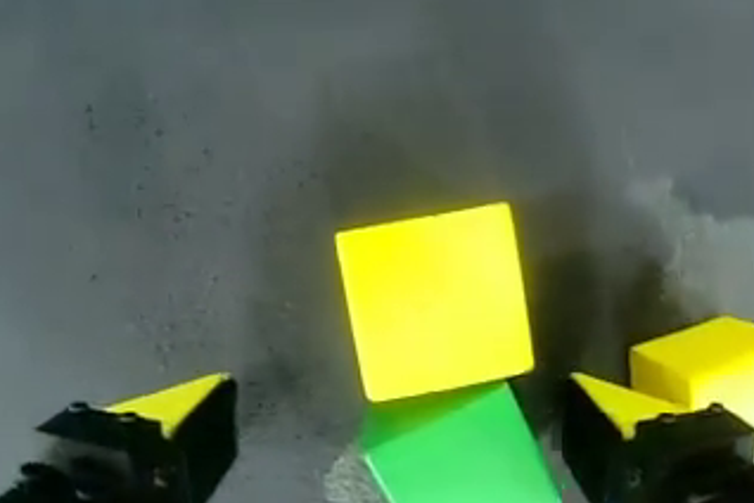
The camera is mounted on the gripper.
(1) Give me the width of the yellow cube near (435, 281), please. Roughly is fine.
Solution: 1 inch
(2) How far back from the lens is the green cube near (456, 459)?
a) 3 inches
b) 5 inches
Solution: a) 3 inches
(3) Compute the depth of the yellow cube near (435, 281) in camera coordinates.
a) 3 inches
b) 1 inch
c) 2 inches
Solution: a) 3 inches
